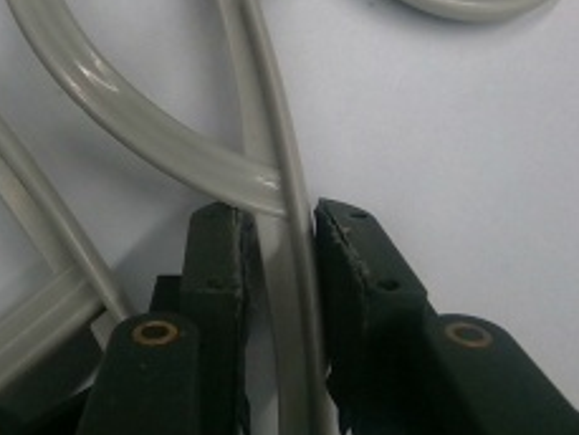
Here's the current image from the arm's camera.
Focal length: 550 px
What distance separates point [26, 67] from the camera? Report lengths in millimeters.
~110 millimeters
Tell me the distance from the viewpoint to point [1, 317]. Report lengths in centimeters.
~8.2 centimeters
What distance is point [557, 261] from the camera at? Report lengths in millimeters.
~126 millimeters
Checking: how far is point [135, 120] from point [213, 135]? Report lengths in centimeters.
~2.2 centimeters
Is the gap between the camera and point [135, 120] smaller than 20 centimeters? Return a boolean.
true
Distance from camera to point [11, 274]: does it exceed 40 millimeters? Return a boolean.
true
